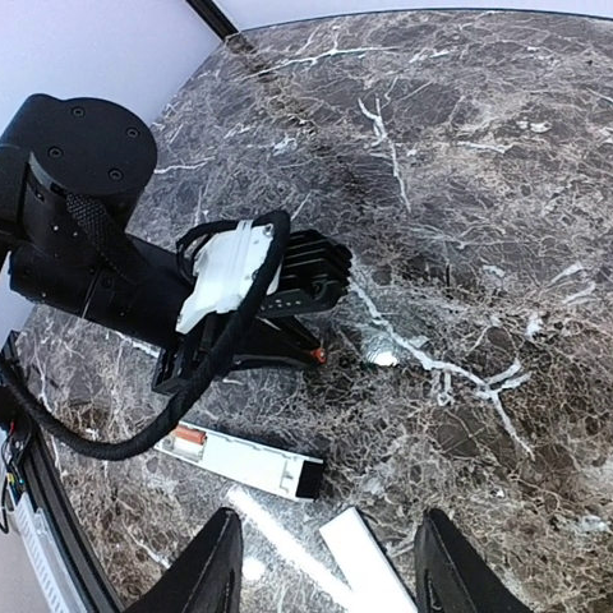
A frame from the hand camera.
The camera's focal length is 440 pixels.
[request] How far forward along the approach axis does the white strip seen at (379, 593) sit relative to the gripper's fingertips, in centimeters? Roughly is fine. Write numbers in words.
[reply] six centimetres
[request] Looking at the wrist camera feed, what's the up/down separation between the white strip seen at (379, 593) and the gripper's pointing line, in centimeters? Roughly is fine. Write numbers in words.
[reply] down sixteen centimetres
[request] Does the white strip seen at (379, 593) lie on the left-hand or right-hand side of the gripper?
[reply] right
